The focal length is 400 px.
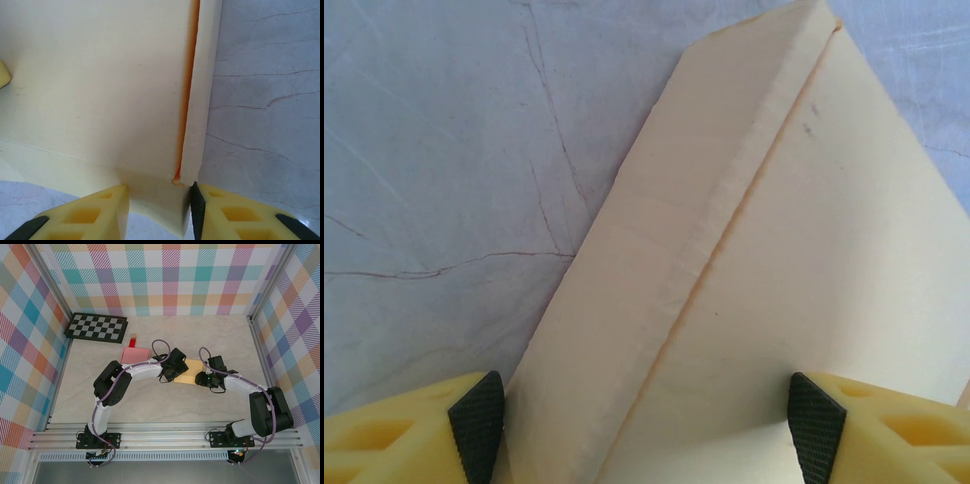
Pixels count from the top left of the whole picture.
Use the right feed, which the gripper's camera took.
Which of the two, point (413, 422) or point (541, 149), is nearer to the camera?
point (413, 422)

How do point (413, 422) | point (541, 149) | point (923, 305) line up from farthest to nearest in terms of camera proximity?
point (923, 305) → point (541, 149) → point (413, 422)

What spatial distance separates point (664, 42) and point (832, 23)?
40 mm

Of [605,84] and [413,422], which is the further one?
[605,84]

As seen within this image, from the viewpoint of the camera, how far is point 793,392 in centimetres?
9.0

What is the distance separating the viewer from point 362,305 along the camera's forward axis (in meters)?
0.08

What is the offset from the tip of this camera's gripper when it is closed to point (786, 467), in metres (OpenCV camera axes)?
(0.035, 0.020, 0.004)

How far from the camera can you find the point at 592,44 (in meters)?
0.09

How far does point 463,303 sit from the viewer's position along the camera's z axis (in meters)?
0.09

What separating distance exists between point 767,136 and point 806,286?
3.4 centimetres

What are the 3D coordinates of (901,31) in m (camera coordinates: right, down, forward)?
(0.092, -0.075, 0.138)

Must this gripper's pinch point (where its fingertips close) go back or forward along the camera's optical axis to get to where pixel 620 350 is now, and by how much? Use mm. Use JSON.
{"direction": "back", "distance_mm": 25}

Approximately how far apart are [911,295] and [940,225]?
20 mm

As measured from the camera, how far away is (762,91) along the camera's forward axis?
0.224 ft

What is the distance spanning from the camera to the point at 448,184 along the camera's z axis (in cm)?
8.1

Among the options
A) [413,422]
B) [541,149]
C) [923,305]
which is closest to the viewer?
[413,422]

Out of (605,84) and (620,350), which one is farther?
(605,84)

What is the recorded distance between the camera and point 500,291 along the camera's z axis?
92 mm

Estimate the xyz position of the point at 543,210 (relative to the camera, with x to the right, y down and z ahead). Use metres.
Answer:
(-0.023, -0.008, 0.092)

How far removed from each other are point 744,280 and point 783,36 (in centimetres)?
4.4

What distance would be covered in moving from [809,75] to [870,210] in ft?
0.12

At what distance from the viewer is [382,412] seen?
7.0cm

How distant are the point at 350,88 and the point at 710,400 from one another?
8.7 cm

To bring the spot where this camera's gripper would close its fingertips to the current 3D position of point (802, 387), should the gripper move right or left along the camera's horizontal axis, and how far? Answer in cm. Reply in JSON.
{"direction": "right", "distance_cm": 3.4}

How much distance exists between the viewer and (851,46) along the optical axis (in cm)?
7.5

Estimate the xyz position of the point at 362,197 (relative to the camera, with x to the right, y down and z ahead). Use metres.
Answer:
(-0.053, -0.009, 0.074)

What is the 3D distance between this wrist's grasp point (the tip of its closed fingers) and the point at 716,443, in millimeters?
20
